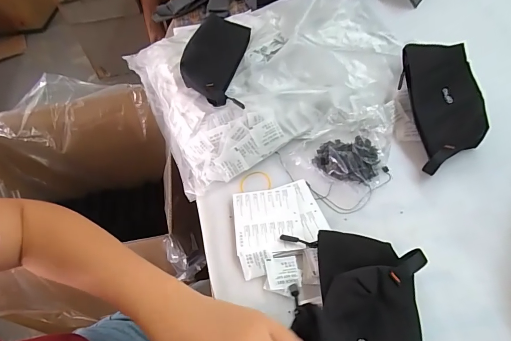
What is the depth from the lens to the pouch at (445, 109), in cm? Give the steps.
Edge pixels: (406, 44), (433, 175)
Physical size parallel to the image plane ≈ 19.5 cm
Apparent size = sqrt((433 - 406)^2 + (175 - 44)^2) = 134 px
Focal length ≈ 340 px
Depth = focal length * physical size / apparent size = 340 * 19.5 / 134 = 49.5 cm
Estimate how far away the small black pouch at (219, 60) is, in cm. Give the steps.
Edge pixels: (243, 25), (212, 105)
Physical size parallel to the image plane ≈ 14.4 cm
Apparent size = sqrt((243 - 212)^2 + (105 - 25)^2) = 86 px
Depth = focal length * physical size / apparent size = 340 * 14.4 / 86 = 56.9 cm
